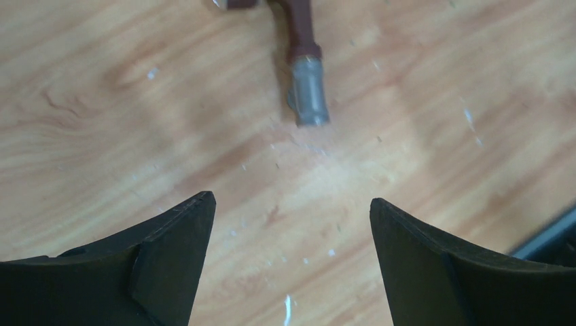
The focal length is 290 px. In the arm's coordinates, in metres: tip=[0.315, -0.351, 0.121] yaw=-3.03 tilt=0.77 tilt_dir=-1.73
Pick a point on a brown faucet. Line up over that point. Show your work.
Brown faucet: at (306, 100)
Spot straight below the gripper: (262, 170)
Error right in the picture ≈ 0.028 m
Error up in the picture ≈ 0.057 m
Picture right, in the arm's axes = (cos(yaw), sin(yaw)) = (cos(-3.03), sin(-3.03)) = (-0.994, -0.111)
Picture up, in the arm's axes = (-sin(yaw), cos(yaw)) = (0.111, -0.994)
Move = error right * picture right + error up * picture up = 0.028 * (-0.994, -0.111) + 0.057 * (0.111, -0.994) = (-0.022, -0.060) m
Goal = tip + move = (0.315, -0.351) + (-0.022, -0.060) = (0.293, -0.411) m
Length of the move = sqrt((-0.022)^2 + (-0.060)^2) = 0.064 m
Already lined up (within 0.02 m)? 0.064 >= 0.02, so no
